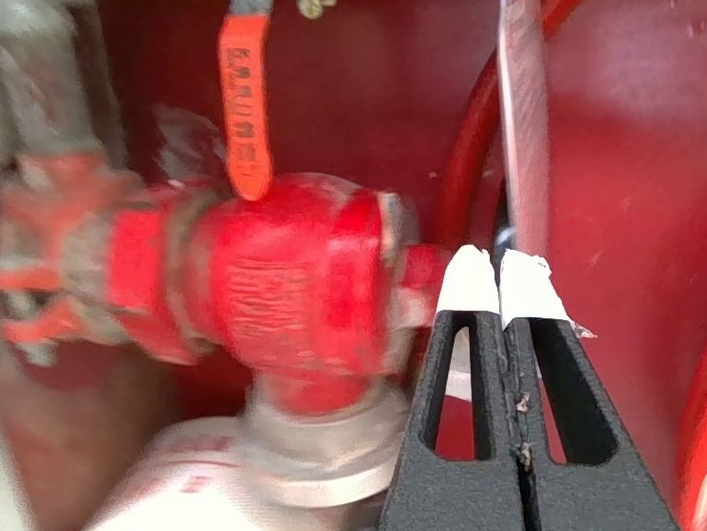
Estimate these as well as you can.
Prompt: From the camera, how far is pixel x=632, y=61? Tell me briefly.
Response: In camera coordinates, pixel x=632, y=61 has a depth of 30.2cm.

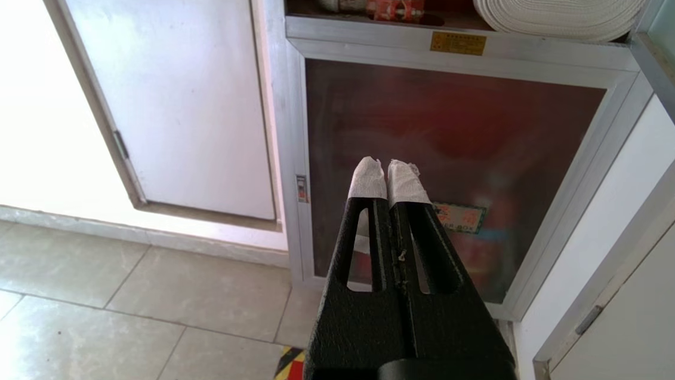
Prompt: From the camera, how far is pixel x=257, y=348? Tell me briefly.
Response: In camera coordinates, pixel x=257, y=348 has a depth of 124.0cm.

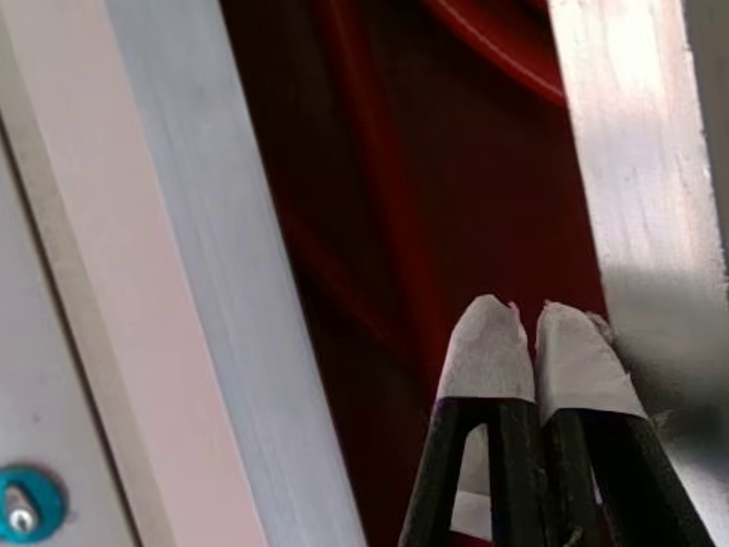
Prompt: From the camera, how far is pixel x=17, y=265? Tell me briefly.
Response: In camera coordinates, pixel x=17, y=265 has a depth of 58.4cm.

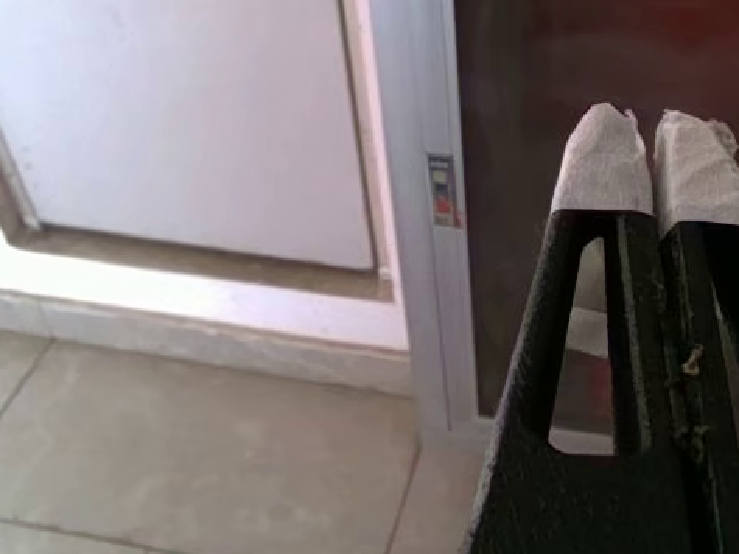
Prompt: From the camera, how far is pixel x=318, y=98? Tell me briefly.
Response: In camera coordinates, pixel x=318, y=98 has a depth of 121.7cm.

